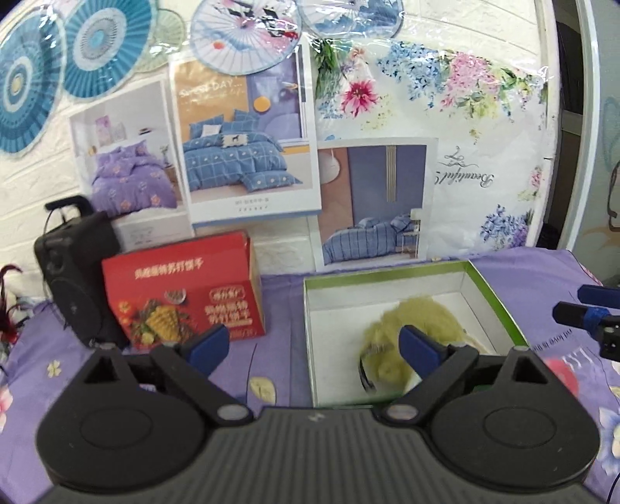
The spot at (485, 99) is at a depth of 37.8 centimetres.
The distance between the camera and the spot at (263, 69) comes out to 34.0 centimetres.
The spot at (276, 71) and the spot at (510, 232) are 54.0 centimetres apart.
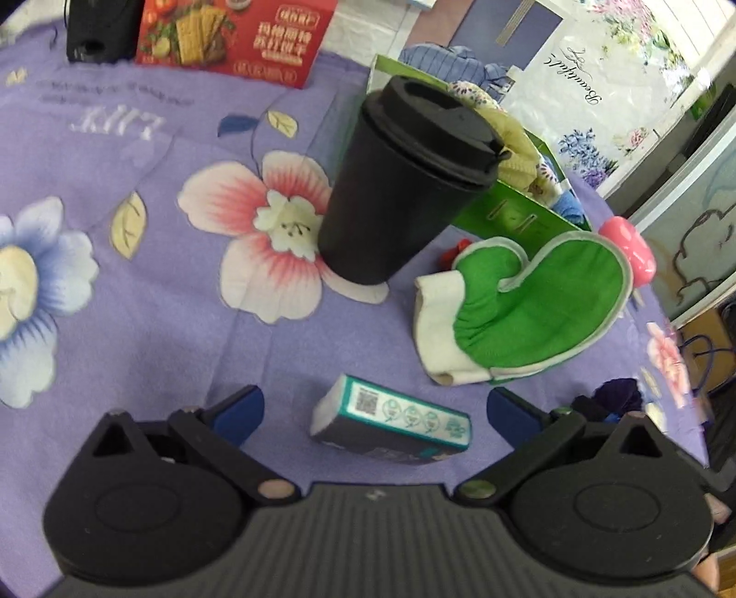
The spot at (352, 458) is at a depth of 16.3 centimetres.
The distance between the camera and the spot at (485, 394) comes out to 22.7 centimetres.
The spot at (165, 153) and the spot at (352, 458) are 25.5 centimetres apart.
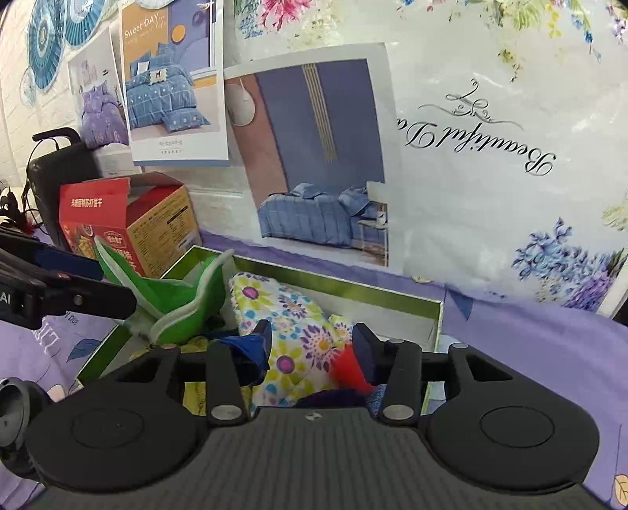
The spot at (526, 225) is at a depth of 23.4 centimetres.
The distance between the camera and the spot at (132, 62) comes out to 28.7 centimetres.
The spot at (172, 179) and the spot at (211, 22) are 23.4 centimetres apart.
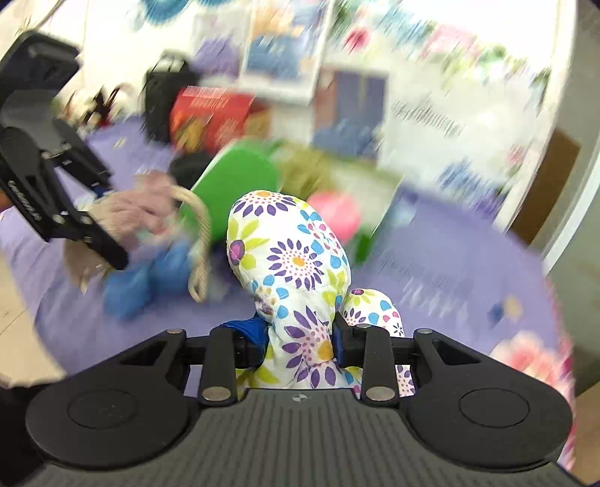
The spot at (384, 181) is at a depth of 53.6 centimetres.
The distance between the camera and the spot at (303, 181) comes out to 41.2 centimetres.
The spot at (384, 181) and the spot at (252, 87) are 40.5 centimetres apart.
